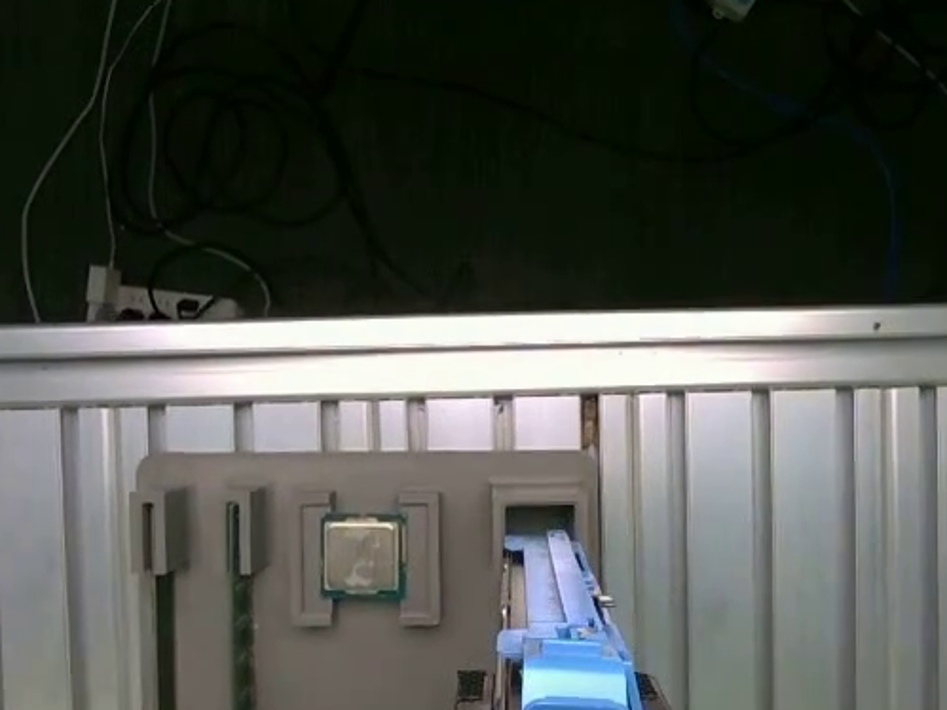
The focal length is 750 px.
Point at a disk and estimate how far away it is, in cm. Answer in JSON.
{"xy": [558, 602], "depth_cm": 17.9}
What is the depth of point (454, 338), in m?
0.344
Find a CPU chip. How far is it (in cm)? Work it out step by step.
Location: (363, 557)
Endpoints: (363, 515), (363, 597)
Size in pixels = 597 − 515 = 82 px
Actual size ≈ 3.5 cm
Depth = focal length × actual size / size in pixels = 750 × 3.5 / 82 = 32.0 cm
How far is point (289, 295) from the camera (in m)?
1.158
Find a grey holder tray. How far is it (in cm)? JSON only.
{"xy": [270, 496], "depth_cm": 33.1}
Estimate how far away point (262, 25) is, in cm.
115.2
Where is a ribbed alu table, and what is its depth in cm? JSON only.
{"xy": [822, 574], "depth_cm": 35.0}
